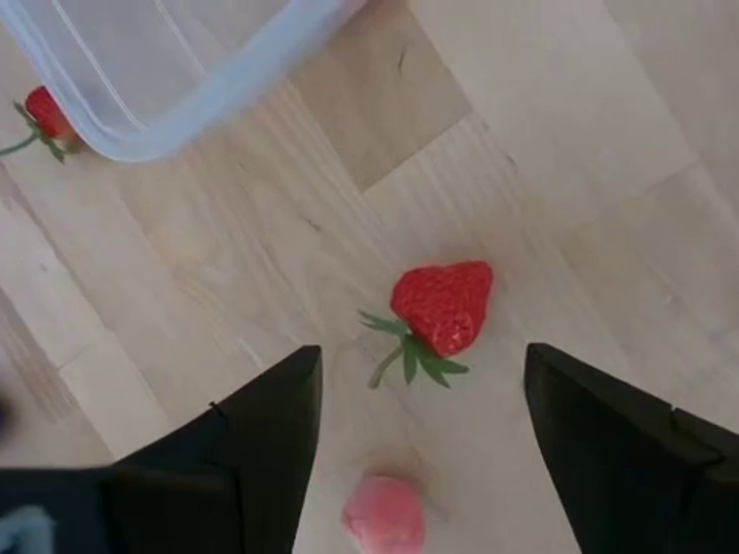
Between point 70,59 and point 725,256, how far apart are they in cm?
20.8

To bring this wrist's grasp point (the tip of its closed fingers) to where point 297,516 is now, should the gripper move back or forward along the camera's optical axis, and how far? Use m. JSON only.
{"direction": "back", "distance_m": 0.023}

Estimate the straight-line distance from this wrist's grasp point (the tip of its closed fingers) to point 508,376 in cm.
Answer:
8.0

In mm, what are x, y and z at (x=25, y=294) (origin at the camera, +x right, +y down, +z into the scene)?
(-171, 9, 245)

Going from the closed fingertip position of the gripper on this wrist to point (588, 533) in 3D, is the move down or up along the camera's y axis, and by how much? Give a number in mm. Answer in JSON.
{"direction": "down", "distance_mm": 22}

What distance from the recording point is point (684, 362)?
158mm

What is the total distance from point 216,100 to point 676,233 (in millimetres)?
141

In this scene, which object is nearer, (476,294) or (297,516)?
(297,516)

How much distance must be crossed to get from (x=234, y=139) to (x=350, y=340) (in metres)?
0.090

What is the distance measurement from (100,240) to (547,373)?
205mm

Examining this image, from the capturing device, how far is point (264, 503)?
0.068 meters

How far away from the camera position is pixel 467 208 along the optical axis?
169mm

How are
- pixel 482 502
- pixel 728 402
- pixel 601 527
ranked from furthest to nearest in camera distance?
pixel 482 502 → pixel 728 402 → pixel 601 527

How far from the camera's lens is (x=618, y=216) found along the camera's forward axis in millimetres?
155

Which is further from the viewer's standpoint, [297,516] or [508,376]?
[508,376]

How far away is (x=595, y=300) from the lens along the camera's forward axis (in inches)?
6.40

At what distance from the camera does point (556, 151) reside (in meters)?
0.157

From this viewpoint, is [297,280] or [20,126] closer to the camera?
[297,280]

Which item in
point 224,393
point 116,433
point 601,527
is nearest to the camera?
point 601,527

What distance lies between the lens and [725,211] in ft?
0.477

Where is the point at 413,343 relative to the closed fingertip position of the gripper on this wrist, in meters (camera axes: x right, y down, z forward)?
(0.004, 0.003, 0.060)

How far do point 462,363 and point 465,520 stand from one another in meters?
0.067

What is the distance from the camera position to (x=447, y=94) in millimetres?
163

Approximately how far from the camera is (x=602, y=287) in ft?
0.527

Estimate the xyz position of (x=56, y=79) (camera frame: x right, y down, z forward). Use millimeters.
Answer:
(-93, -58, 146)

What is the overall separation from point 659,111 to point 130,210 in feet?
0.664

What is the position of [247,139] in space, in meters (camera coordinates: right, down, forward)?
(-0.047, -0.052, 0.189)
